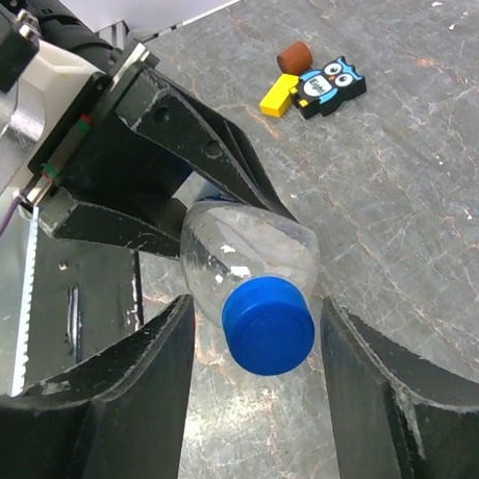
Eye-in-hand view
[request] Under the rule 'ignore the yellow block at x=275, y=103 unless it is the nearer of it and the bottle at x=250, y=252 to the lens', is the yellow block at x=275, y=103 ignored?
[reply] yes
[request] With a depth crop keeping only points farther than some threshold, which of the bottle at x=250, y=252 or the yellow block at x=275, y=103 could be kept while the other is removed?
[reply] the yellow block
